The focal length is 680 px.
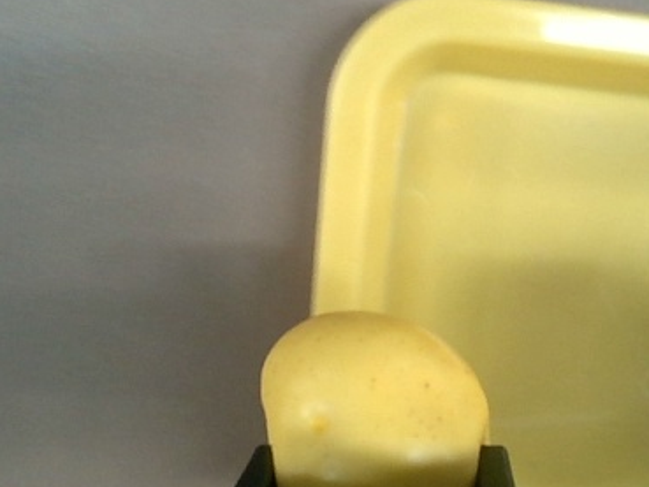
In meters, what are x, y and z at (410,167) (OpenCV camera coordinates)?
(0.031, -0.027, 0.239)

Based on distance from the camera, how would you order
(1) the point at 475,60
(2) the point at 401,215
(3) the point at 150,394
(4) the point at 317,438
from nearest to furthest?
(4) the point at 317,438
(1) the point at 475,60
(2) the point at 401,215
(3) the point at 150,394

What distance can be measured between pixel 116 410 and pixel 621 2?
23.5 centimetres

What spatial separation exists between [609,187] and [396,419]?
5.86 inches

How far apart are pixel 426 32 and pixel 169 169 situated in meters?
0.100

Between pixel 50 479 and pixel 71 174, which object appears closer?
pixel 71 174

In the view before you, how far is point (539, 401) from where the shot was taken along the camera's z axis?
0.255 metres

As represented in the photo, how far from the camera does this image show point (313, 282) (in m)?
0.232

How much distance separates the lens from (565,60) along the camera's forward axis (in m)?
0.210

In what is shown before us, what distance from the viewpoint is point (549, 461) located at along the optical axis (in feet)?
0.855

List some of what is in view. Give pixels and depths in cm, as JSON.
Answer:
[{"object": "potato", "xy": [375, 415], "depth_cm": 12.7}]

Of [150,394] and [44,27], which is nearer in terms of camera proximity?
[44,27]

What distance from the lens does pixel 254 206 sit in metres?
0.247

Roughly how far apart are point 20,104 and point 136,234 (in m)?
0.056

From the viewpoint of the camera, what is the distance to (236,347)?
0.852 feet

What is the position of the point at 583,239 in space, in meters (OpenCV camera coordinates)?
(0.094, -0.001, 0.239)

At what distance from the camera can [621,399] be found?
252 mm

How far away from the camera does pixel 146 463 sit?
10.85 inches
